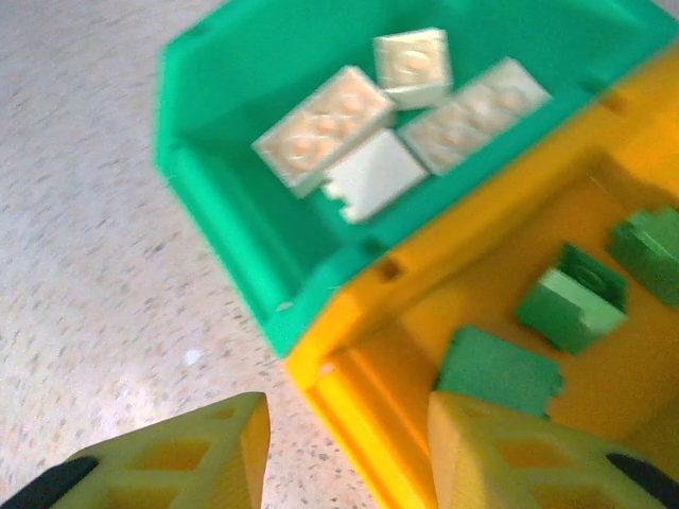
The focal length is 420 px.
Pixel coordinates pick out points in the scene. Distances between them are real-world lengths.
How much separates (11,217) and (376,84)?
229 millimetres

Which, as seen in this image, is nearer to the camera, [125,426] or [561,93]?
[561,93]

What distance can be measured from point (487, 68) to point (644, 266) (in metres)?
0.117

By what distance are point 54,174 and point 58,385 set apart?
0.125 metres

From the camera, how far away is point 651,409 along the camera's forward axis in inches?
6.85

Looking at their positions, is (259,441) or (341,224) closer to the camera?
(259,441)

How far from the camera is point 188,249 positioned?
0.742 ft

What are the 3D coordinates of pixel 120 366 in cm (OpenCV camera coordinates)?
(-11.6, 5.7, 21.7)

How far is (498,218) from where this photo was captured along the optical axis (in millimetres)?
128

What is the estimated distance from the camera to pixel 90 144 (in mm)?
251

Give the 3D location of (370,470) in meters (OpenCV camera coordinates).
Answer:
(0.011, 0.079, 0.155)

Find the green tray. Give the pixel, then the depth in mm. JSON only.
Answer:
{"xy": [213, 203], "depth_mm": 182}

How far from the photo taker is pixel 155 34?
0.862 ft

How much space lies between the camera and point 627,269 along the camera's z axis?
7.36 inches

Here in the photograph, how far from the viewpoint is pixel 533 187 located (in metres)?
0.126

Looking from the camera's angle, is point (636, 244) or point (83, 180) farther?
point (83, 180)

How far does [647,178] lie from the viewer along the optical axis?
0.171 m

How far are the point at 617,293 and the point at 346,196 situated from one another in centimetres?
12.4
